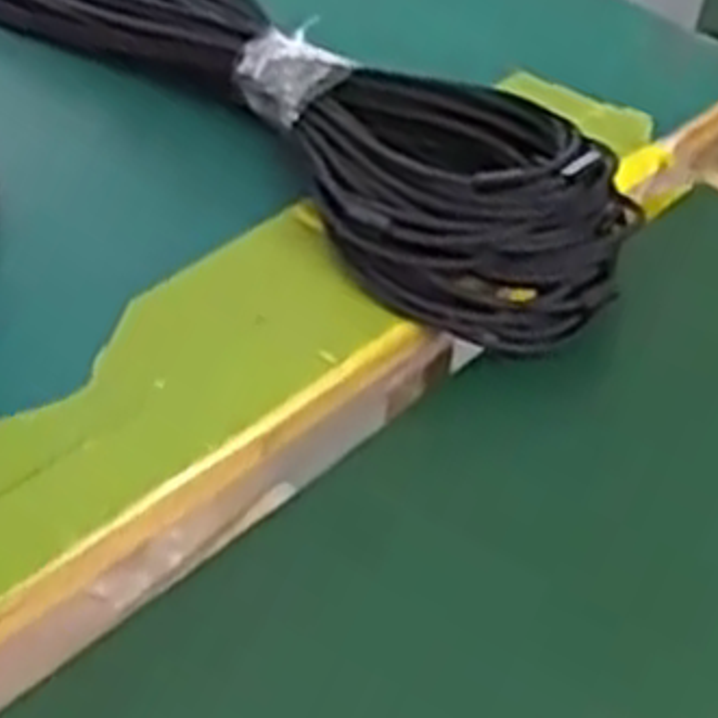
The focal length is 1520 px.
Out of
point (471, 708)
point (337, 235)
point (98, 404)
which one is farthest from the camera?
point (471, 708)

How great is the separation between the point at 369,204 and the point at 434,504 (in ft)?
0.526

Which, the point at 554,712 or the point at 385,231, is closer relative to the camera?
the point at 385,231

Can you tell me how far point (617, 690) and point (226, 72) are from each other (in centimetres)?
33.3

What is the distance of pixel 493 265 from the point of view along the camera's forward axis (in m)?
0.592

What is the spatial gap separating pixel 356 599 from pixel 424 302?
156 mm

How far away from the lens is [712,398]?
2.310ft

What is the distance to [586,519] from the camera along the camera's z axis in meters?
0.710

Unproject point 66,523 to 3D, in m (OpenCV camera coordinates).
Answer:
(-0.101, 0.057, 0.517)

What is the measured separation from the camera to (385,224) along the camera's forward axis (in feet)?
1.954

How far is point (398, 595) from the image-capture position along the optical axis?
68.4 cm

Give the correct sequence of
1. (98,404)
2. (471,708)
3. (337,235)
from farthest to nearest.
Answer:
(471,708), (337,235), (98,404)

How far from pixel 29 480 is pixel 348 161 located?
193 mm

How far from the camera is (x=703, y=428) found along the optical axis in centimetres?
70.6

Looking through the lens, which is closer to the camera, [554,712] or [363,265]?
[363,265]

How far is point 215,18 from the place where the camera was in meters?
0.696

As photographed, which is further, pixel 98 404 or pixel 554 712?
pixel 554 712

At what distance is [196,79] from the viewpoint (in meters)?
0.672

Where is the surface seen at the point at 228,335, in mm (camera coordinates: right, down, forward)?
(-49, -9, 572)

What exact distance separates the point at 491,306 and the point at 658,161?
0.442 feet

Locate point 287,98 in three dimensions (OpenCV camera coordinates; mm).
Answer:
(-31, -111, 653)

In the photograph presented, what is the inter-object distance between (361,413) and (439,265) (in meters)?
0.064

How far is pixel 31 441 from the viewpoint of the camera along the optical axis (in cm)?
53.4
